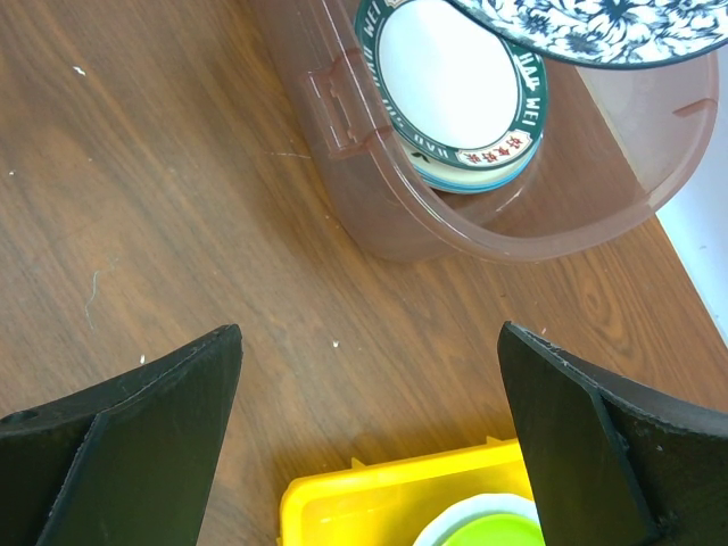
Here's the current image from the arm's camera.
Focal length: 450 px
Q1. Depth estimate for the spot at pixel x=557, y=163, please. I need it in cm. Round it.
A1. 48

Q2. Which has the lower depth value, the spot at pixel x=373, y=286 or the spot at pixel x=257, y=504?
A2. spot at pixel x=257, y=504

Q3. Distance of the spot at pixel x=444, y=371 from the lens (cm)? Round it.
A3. 39

